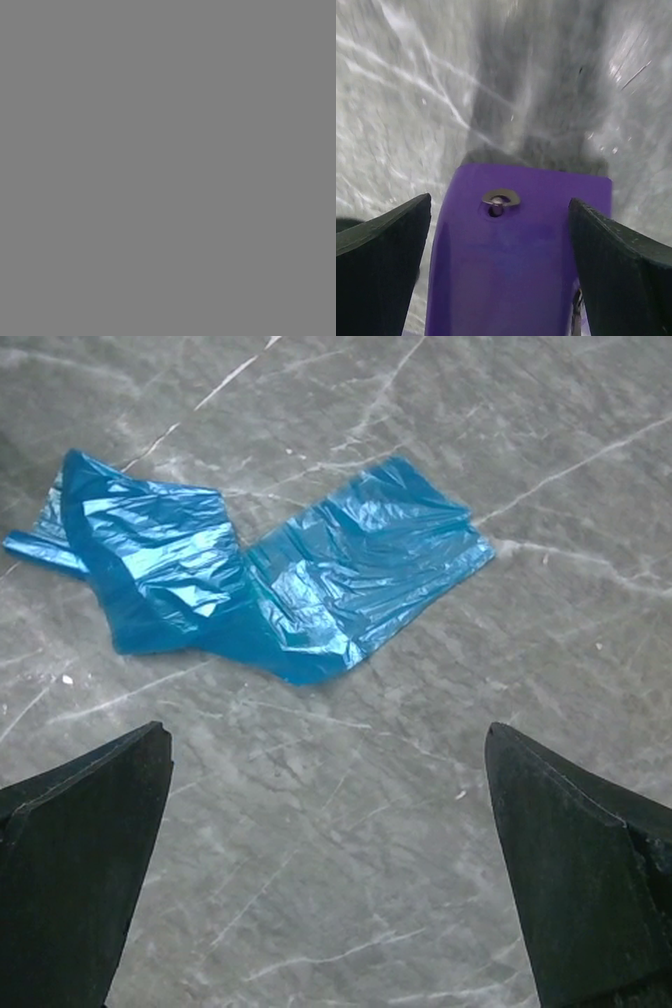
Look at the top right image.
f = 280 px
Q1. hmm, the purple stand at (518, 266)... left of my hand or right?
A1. right

